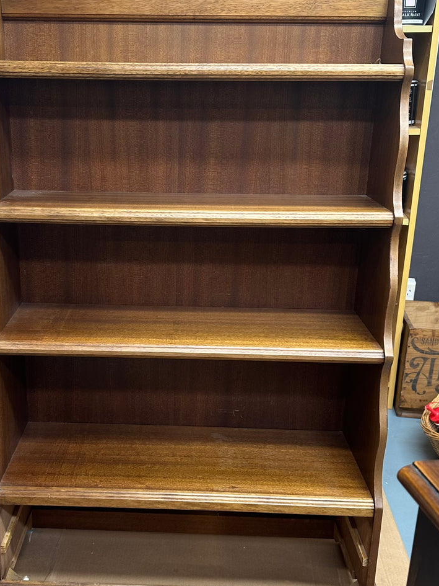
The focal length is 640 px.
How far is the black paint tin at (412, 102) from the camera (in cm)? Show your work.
Endpoints: (415, 80), (410, 125)
Physical span ≈ 17.9 cm
Apparent span = √((415 − 410)² + (125 − 80)²) = 45 px
Depth = focal length × physical span / apparent span = 640 × 17.9 / 45 = 254.6 cm
